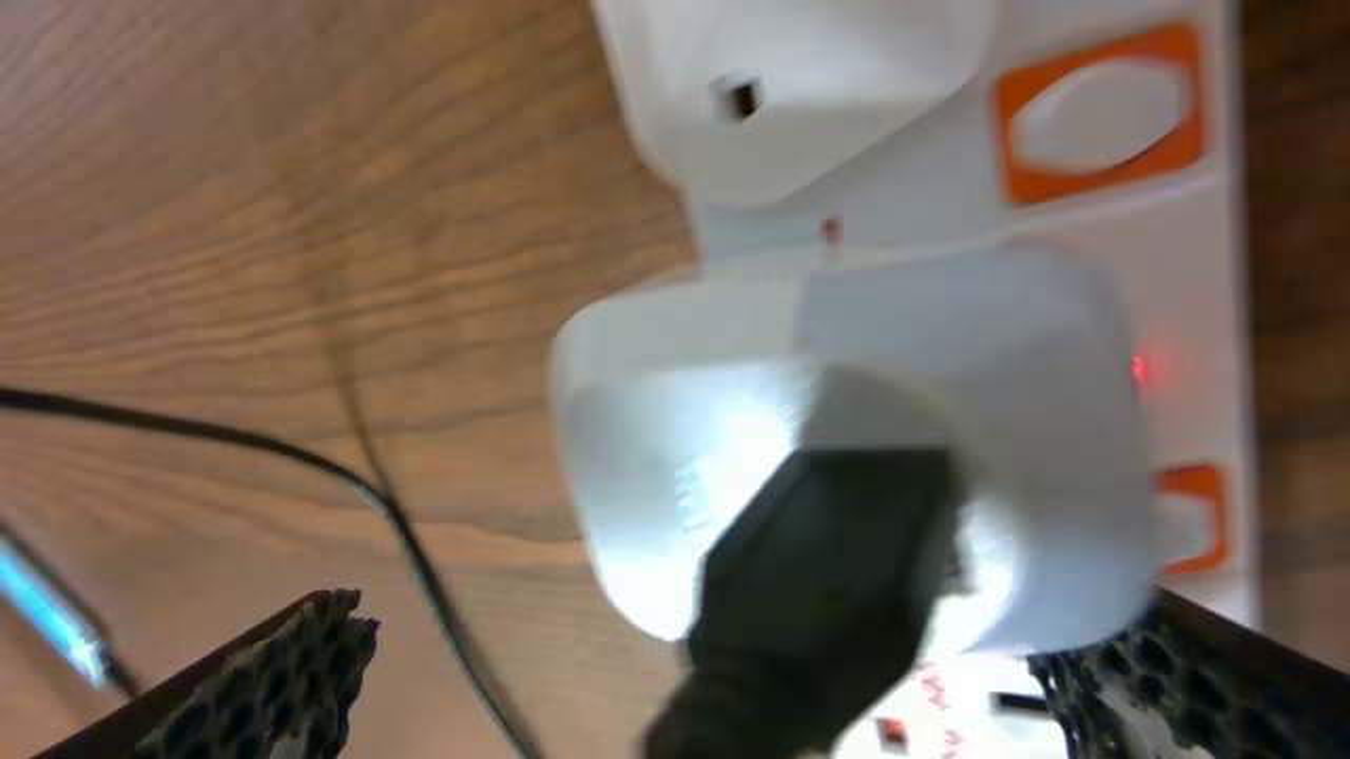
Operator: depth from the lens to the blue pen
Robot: 424 mm
